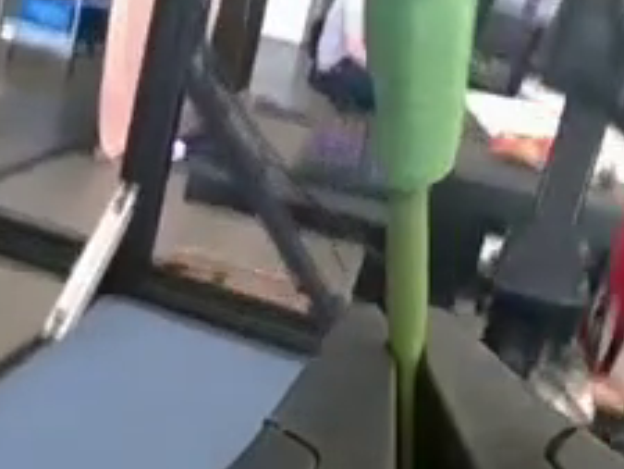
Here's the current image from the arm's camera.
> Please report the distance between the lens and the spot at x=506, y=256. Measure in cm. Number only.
76.7
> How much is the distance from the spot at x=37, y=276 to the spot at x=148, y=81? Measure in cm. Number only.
22.1
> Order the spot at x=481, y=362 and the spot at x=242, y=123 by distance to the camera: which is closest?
spot at x=481, y=362
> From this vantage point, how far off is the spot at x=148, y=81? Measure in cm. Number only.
78.5
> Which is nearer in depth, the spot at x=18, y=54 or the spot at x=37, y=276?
spot at x=37, y=276
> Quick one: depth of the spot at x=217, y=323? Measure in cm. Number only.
83.4
